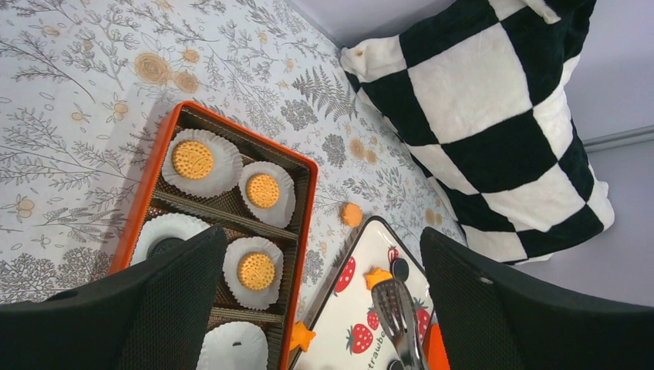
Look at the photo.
**If the orange box at 160,200 were knocked straight sideways toward the farther of the photo's left and right edges, which edge would it head for, right or left?**
right

**In the camera view, is neither 'the gripper is right of the golden round cookie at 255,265' nor 'the golden round cookie is left of the gripper' false?**
yes

